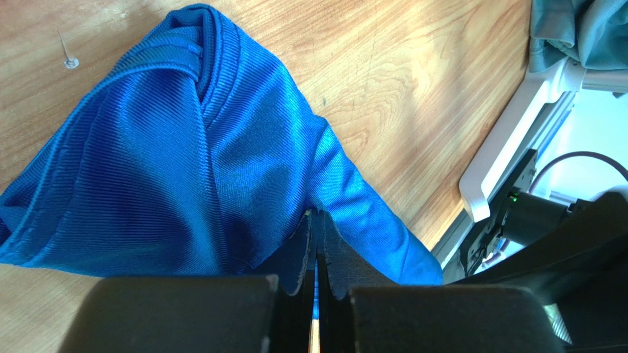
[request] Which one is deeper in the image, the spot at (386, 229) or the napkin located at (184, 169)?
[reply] The spot at (386, 229)
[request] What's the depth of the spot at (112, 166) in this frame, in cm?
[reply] Approximately 9.0 cm
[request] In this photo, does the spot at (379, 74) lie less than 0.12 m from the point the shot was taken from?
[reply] No
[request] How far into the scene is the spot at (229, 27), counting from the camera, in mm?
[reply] Approximately 98 mm
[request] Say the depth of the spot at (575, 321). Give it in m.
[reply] Approximately 0.183 m
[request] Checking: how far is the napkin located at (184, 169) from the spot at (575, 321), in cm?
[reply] Approximately 22.6 cm
